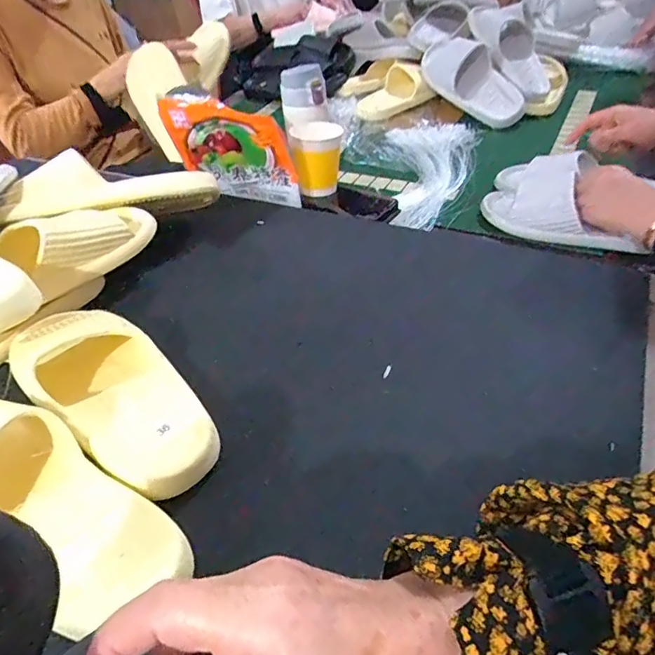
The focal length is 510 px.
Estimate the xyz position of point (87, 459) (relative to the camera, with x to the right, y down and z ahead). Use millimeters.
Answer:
(-171, 94, 361)

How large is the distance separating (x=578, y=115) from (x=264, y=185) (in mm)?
902

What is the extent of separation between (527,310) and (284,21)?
168.4 centimetres

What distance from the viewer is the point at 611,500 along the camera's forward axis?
0.823ft

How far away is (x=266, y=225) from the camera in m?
0.627

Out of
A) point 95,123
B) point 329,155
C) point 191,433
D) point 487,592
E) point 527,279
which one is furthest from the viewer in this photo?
point 95,123

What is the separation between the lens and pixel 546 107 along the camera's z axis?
1.149 meters

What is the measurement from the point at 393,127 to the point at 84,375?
3.114 feet

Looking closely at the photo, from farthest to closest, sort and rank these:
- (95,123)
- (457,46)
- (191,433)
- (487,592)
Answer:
(457,46) > (95,123) > (191,433) > (487,592)

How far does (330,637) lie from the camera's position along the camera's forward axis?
17.2 cm

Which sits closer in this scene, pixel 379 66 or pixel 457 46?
pixel 457 46

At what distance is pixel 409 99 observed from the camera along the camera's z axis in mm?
1185

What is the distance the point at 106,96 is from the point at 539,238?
0.883 meters

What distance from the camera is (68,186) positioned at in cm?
55.2

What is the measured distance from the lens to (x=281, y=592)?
0.582 feet

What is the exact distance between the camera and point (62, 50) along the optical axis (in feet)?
3.418

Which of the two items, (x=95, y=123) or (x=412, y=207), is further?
(x=95, y=123)

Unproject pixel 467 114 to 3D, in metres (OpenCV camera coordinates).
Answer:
(0.316, -0.481, 1.147)

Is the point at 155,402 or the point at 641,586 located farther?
the point at 155,402

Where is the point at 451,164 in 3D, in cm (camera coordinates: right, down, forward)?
(23.2, -30.5, 95.1)

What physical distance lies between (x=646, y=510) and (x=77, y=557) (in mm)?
309

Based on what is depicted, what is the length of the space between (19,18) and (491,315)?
3.536 ft

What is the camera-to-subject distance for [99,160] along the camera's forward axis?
3.843 feet
